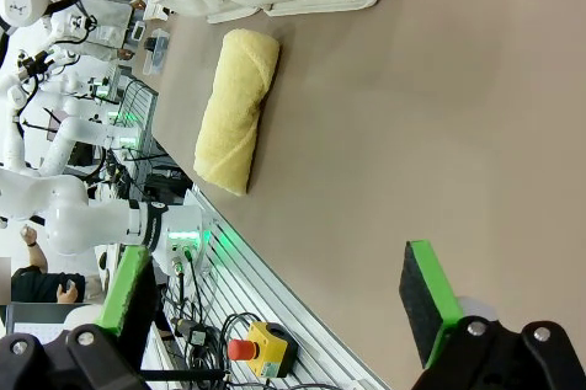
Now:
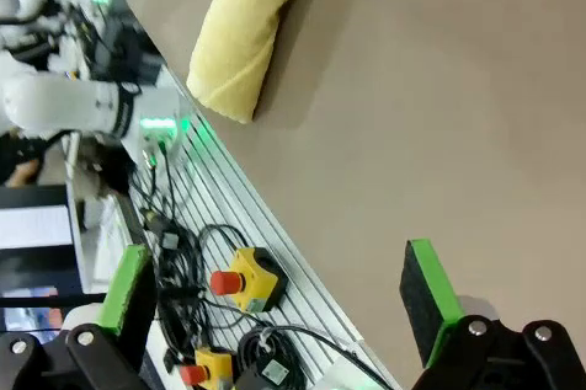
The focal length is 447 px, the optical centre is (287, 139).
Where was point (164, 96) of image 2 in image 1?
[188, 213]
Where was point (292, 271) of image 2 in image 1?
[303, 340]
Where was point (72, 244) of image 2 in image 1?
hidden
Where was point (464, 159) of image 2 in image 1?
[379, 164]
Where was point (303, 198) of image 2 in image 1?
[283, 238]
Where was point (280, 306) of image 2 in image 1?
[293, 372]
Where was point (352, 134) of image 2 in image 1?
[310, 177]
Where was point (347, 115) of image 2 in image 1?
[306, 164]
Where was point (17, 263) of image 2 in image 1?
hidden
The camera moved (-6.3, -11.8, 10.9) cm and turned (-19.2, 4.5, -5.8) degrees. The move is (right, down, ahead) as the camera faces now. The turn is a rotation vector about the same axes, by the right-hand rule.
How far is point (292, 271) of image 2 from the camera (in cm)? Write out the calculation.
Same point in image 1: (303, 340)
Lens distortion: too large to triangulate
Depth by eye ≈ 64.6 cm
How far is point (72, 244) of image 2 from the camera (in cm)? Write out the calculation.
Same point in image 1: hidden, so can't triangulate
Depth by eye ≈ 113.5 cm
